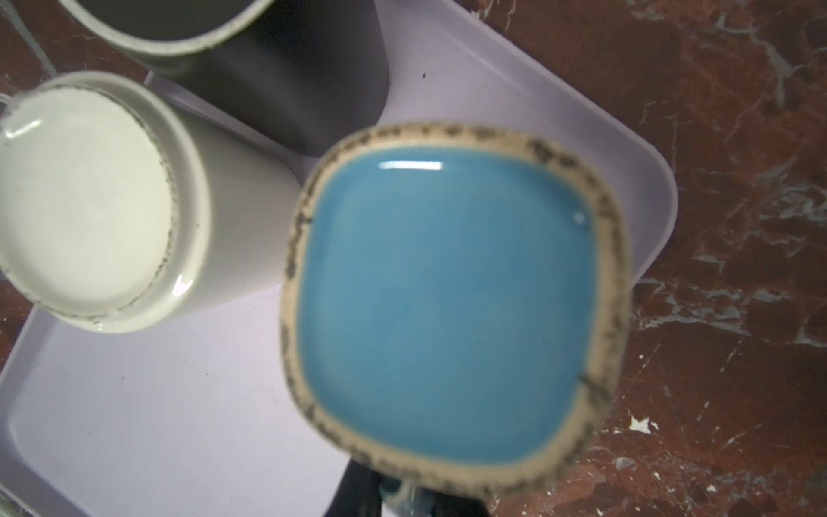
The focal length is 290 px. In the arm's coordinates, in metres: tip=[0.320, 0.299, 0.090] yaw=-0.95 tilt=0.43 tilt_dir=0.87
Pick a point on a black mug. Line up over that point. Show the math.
Black mug: pixel (285, 63)
Going straight down, the gripper lands at: (414, 345)
Gap right in the picture: about -0.032 m
Gap up in the picture: about 0.105 m
Picture right, in the arm's axes = (cos(yaw), sin(yaw)) = (cos(-0.95), sin(-0.95)) = (0.582, -0.813)
Picture up, in the arm's axes = (-sin(yaw), cos(yaw)) = (0.813, 0.582)
Move = gap right * picture right + gap up * picture up = -0.032 * (0.582, -0.813) + 0.105 * (0.813, 0.582) = (0.067, 0.087) m
New position = tip + move = (0.320, 0.299) + (0.067, 0.087) = (0.387, 0.386) m
Distance to move = sqrt(0.067^2 + 0.087^2) = 0.110 m
Lined up to begin with (within 0.02 m)? 0.110 >= 0.02, so no
